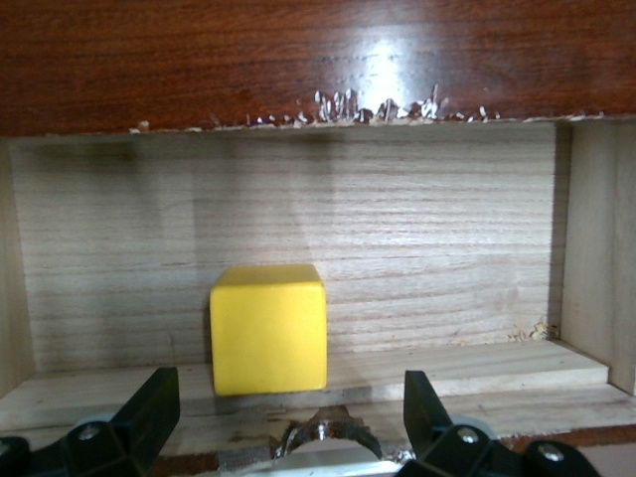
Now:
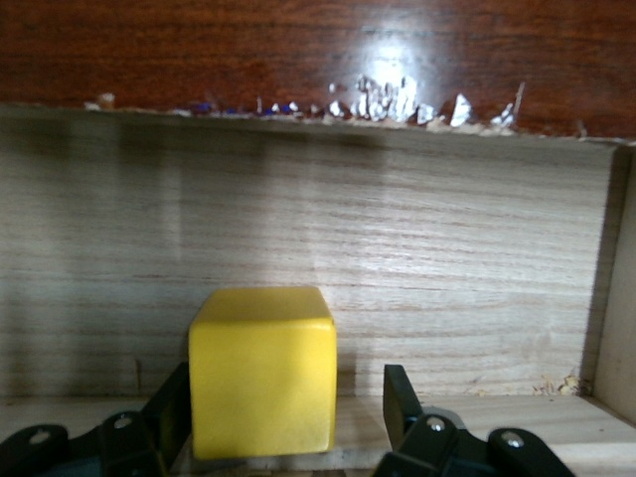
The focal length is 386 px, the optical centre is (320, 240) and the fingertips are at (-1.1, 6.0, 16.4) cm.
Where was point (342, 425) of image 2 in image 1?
[342, 373]
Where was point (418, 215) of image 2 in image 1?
[393, 195]
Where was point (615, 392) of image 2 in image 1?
[576, 332]
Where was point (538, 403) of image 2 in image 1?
[511, 348]
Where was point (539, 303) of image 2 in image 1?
[505, 262]
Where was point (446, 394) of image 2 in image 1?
[432, 346]
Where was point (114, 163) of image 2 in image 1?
[139, 174]
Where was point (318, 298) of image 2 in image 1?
[313, 270]
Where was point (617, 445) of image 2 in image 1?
[573, 371]
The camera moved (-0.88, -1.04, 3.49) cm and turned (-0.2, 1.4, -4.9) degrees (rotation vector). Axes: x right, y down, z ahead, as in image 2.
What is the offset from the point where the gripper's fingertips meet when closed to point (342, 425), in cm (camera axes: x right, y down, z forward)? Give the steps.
Match in image 1: (342, 373)
Lens distortion: small
Without the rotation = (342, 373) rotated by (0.2, -1.4, 4.9) degrees = (321, 372)
Shift in y = 372 − 425 = -53 px
Pixels from centre = 372 − 240 = 132 px
Depth = (focal length × move down − pixels from centre × move ahead) / shift = (386 × (-1.04) − 132 × 3.49) / (-53) = (-401.44 − 460.68) / (-53) = -862.12 / (-53) = 16.3 cm
Right of the camera = (x − centre x) × depth / focal length = (342 − 320) × 16.3 / 386 = 0.9 cm
Down from the camera = (y − centre y) × depth / focal length = (425 − 240) × 16.3 / 386 = 7.8 cm
Offset = (right, down, depth) − fingertips = (0.9, 7.8, 16.3) − (-1.1, 6.0, 16.4) = (2.0, 1.8, -0.1) cm
Would the fingertips close on that exact spot? no
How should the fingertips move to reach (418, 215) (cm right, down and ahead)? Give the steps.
Match in image 1: (393, 195)
Lens distortion: small
Without the rotation = (393, 195) rotated by (0.2, -1.4, 4.9) degrees = (387, 200)
Shift in x = 387 − 418 = -31 px
Pixels from centre = 387 − 320 = 67 px
Depth = (focal length × move right − pixels from centre × move ahead) / shift = (386 × (-0.88) − 67 × 3.49) / (-31) = (-339.68 − 233.83) / (-31) = -573.51 / (-31) = 18.5 cm
Right of the camera = (x − centre x) × depth / focal length = (418 − 320) × 18.5 / 386 = 4.7 cm
Down from the camera = (y − centre y) × depth / focal length = (215 − 240) × 18.5 / 386 = -1.2 cm
Offset = (right, down, depth) − fingertips = (4.7, -1.2, 18.5) − (-1.1, 6.0, 16.4) = (5.8, -7.2, 2.1) cm
Would the fingertips close on that exact spot? no
